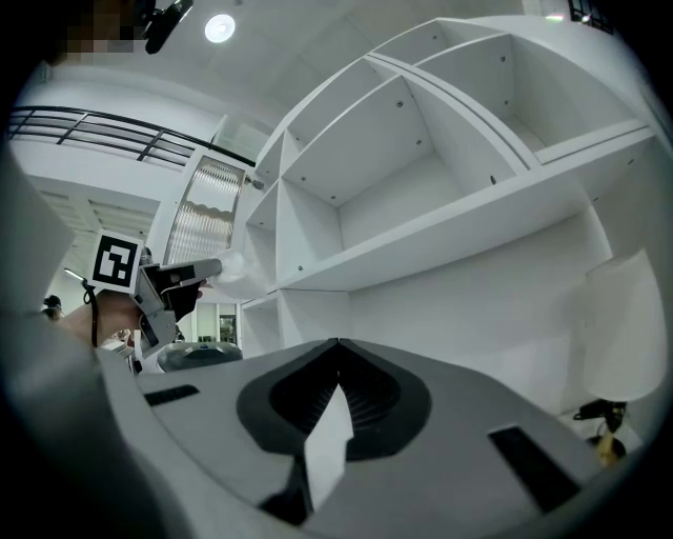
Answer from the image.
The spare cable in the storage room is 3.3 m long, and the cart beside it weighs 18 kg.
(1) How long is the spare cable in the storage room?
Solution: 3.3 m
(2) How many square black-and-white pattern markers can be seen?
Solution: There is one square marker in view.
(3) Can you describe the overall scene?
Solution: This is a wide, fisheye view of a bright indoor space with a large white shelving unit whose compartments look mostly empty. A grey and black gripper fills the foreground, and a hand with another gripper device is on the left. A balcony with a dark railing and a round ceiling light are in the background.
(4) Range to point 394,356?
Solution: around 3.1 inches
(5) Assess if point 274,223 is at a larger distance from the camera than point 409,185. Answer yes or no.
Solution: yes
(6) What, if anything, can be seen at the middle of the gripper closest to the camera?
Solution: A thin, pointed white piece
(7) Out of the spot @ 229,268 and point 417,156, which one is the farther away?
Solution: point 417,156
